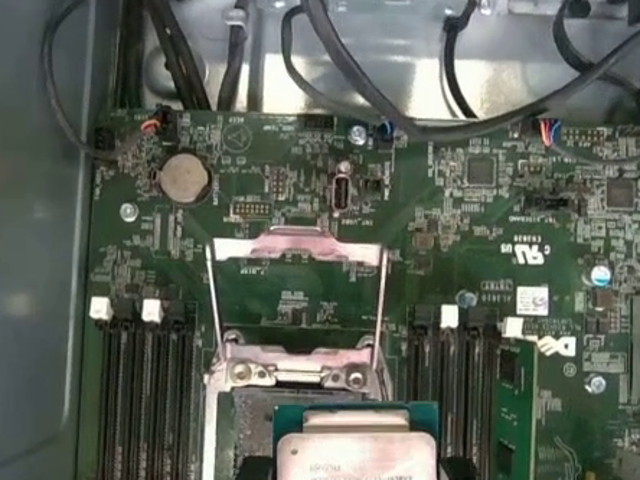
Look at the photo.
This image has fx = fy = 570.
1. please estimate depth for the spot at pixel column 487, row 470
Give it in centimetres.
22.1 cm.
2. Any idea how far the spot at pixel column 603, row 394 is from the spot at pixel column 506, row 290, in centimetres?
5.7 cm.
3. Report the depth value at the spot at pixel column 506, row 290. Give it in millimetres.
234 mm.
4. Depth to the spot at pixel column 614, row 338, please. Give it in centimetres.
23.1 cm.
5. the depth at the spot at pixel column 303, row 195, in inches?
9.4 in.
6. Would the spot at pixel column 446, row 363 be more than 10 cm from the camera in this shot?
Yes.
